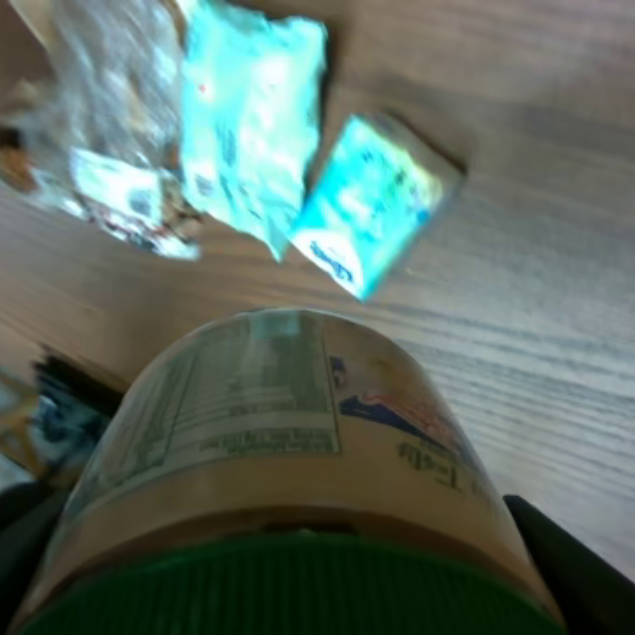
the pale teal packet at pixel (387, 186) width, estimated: 5.0 cm
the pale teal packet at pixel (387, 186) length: 7.4 cm
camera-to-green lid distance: 5.4 cm
